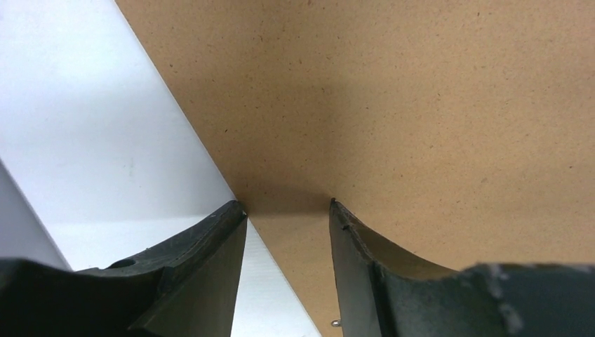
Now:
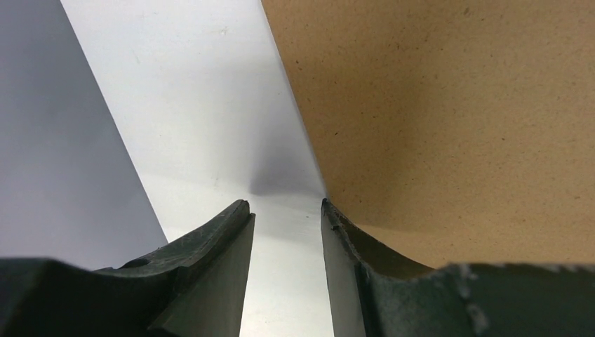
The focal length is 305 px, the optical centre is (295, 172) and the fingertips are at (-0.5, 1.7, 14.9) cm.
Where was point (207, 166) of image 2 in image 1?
[117, 152]
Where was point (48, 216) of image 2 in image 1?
out of view
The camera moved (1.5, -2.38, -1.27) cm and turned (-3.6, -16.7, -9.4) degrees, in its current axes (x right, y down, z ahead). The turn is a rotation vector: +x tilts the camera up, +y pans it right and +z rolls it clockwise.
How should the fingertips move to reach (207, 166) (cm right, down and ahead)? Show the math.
In image 1: (117, 152)
Lens distortion: small
Corrected for the turn = (117, 152) rotated by (3.6, 16.7, 9.4) degrees = (226, 117)
Shift in y = 117 - 166 = -49 px
Pixels from centre = 117 - 172 = -55 px
Depth = (focal length · move down - pixels from centre · move ahead) / shift = (305 · (-2.38) - (-55) · (-1.27)) / (-49) = (-725.9 - 69.85) / (-49) = -795.75 / (-49) = 16.2 cm
Right of the camera = (x - centre x) · depth / focal length = (207 - 295) · 16.2 / 305 = -4.7 cm
Down from the camera = (y - centre y) · depth / focal length = (166 - 172) · 16.2 / 305 = -0.3 cm
From the fingertips = (right, down, depth) - fingertips = (-4.7, -0.3, 16.2) - (-0.5, 1.7, 14.9) = (-4.2, -2.0, 1.3) cm
Is that point where the fingertips would close? no
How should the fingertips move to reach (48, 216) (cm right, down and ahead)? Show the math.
In image 1: out of view, so can't triangulate
Depth ≈ 17.8 cm
Right of the camera ≈ -14.7 cm
Down from the camera ≈ 2.6 cm
From the fingertips = (right, down, depth) - fingertips = (-14.7, 2.6, 17.8) - (-0.5, 1.7, 14.9) = (-14.2, 0.9, 2.9) cm
Is that point where the fingertips would close? no
